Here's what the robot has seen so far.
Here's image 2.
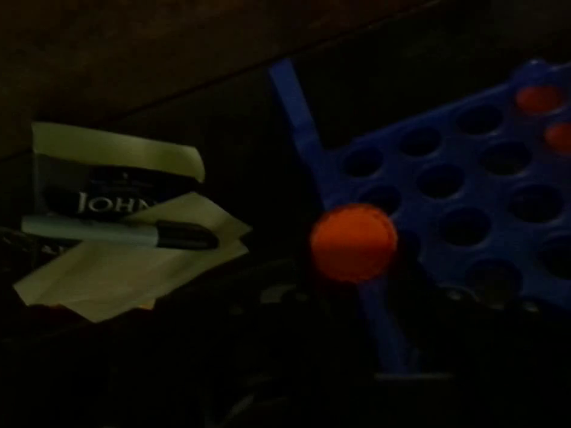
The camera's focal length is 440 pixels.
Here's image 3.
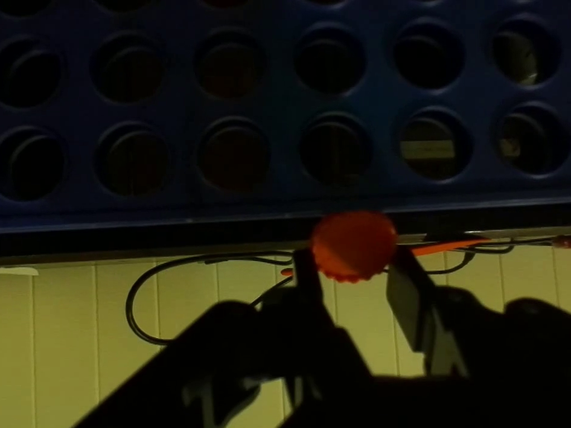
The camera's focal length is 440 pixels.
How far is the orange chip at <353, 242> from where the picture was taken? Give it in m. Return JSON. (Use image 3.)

{"estimate_m": 0.16}

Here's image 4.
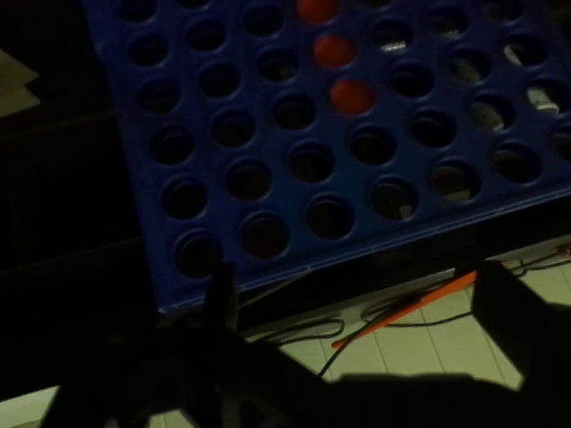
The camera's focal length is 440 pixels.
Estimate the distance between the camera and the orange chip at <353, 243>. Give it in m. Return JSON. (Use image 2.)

{"estimate_m": 0.16}

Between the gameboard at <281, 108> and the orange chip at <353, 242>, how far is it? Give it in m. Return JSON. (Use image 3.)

{"estimate_m": 0.05}

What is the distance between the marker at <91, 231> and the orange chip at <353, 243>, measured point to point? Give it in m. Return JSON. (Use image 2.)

{"estimate_m": 0.21}

